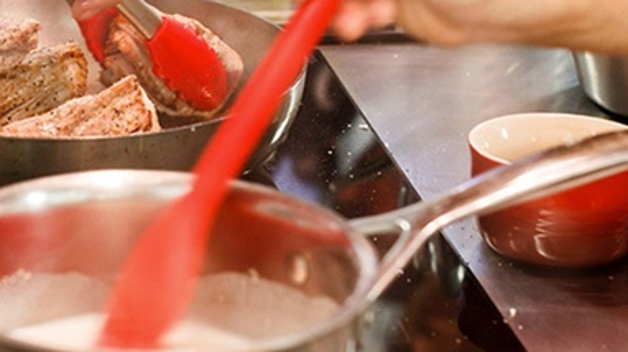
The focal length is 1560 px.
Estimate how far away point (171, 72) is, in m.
1.366
